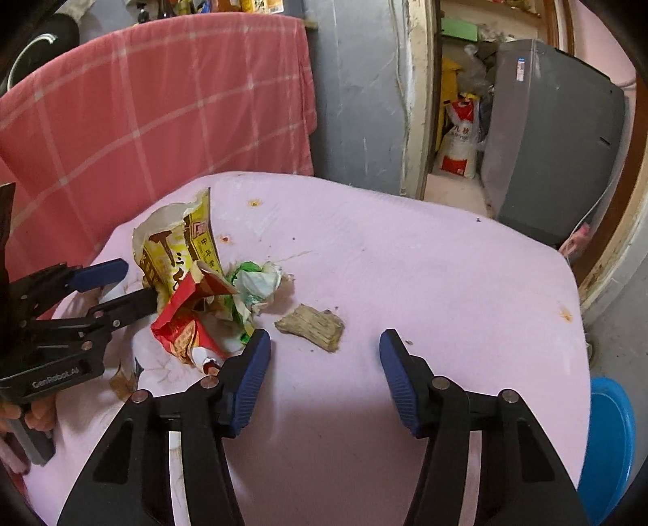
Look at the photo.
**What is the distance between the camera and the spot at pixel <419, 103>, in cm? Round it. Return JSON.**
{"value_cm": 43}

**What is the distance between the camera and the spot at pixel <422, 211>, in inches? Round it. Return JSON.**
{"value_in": 8}

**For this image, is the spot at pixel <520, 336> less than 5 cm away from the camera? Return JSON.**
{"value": false}

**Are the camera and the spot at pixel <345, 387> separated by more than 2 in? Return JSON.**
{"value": true}

